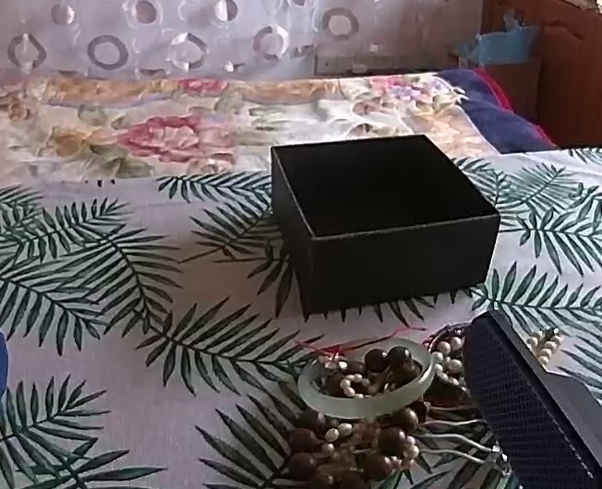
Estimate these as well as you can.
**How far is point 563,126 from where the picture was taken? Answer in m. Tell me briefly.**
Approximately 1.83 metres.

**How far is point 302,154 from where the picture was taken? Answer in m. Tell me briefly.**
Approximately 0.42 metres.

**How far is point 270,60 from where the picture was taken? Answer in m. Tell me briefly.**
Approximately 2.18 metres.

**How far is point 292,45 from where the picture was taken? Answer in m. Tell me briefly.**
Approximately 2.16 metres.

**How far is point 30,63 from where the picture was taken? Answer in m. Tell me briefly.**
Approximately 1.97 metres.

**How far is point 601,76 from where the picture was taken? Answer in m. Tell me briefly.**
Approximately 1.60 metres.

**Tell me the distance between point 601,76 and point 292,45. Answer in m. Tell me briefly.**
1.20 metres

**What's the camera's distance to point 383,398? Answer in m. Tell me briefly.**
0.26 metres, roughly.

